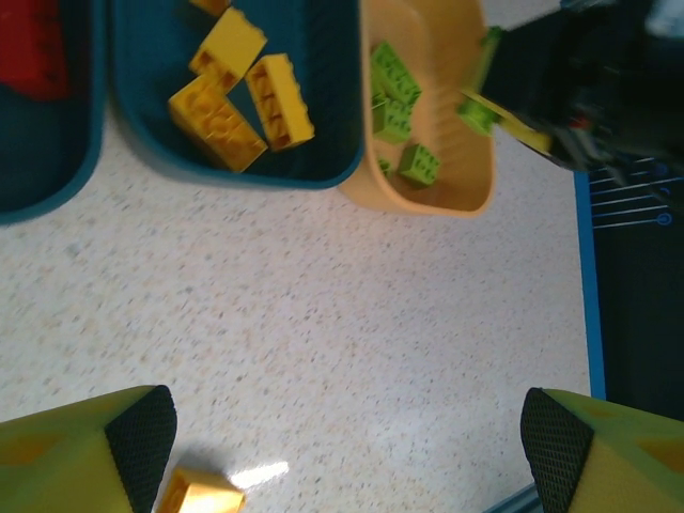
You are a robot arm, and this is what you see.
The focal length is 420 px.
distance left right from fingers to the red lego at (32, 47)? Left: 163 millimeters.
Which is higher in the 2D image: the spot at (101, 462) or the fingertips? The fingertips.
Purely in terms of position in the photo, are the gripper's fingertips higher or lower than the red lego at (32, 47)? Lower.
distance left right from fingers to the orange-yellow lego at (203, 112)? Left: 98 millimeters.
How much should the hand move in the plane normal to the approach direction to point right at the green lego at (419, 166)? Right: 66 millimeters, down: 30 millimeters.
